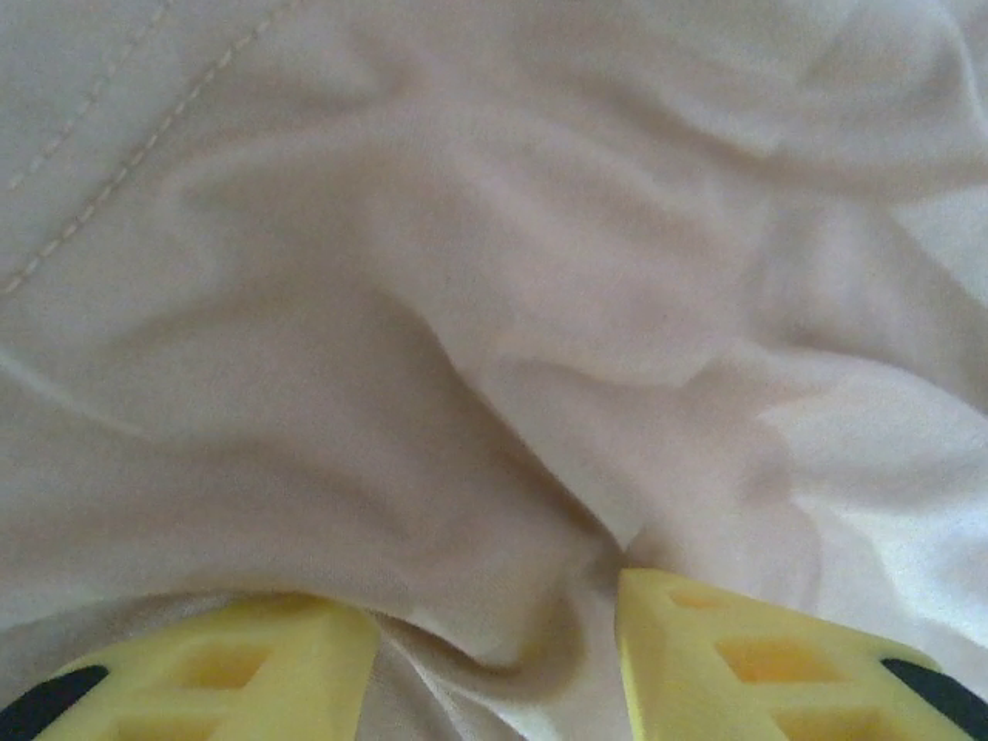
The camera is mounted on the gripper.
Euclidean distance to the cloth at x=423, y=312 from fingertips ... 0.046 metres
